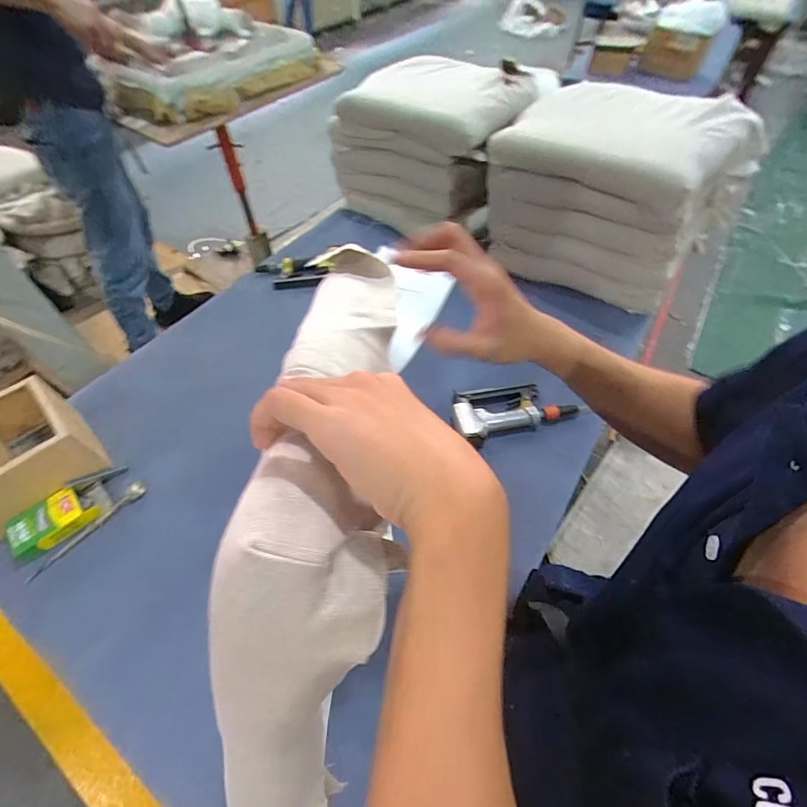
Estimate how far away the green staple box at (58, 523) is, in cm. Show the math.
Endpoints: (13, 557), (96, 505)
Physical size ≈ 17.0 cm
Apparent size = √((96 - 13)² + (557 - 505)²) = 98 px
Focal length ≈ 410 px
Distance = focal length × physical size / apparent size = 410 × 17.0 / 98 = 71.1 cm
